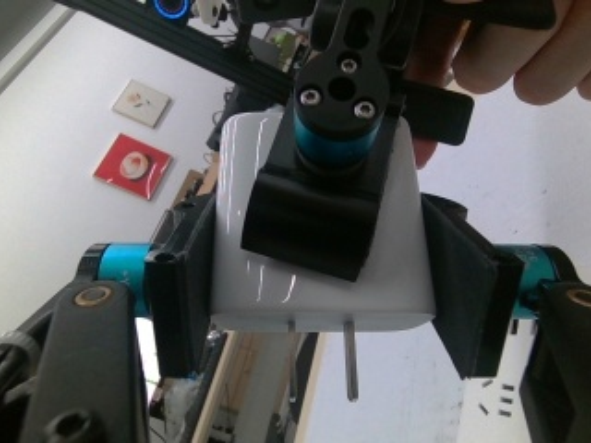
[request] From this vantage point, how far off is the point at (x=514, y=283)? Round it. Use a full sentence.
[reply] In camera coordinates, the point at (x=514, y=283) has a depth of 7 cm.
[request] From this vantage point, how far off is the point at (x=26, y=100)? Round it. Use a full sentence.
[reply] In camera coordinates, the point at (x=26, y=100) has a depth of 351 cm.
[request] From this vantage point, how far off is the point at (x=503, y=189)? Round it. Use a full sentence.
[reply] In camera coordinates, the point at (x=503, y=189) has a depth of 33 cm.
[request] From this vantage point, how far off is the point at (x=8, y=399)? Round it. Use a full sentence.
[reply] In camera coordinates, the point at (x=8, y=399) has a depth of 6 cm.
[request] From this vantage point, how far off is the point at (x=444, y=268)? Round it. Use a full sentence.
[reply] In camera coordinates, the point at (x=444, y=268) has a depth of 9 cm.
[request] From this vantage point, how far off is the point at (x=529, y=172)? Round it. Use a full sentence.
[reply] In camera coordinates, the point at (x=529, y=172) has a depth of 31 cm.
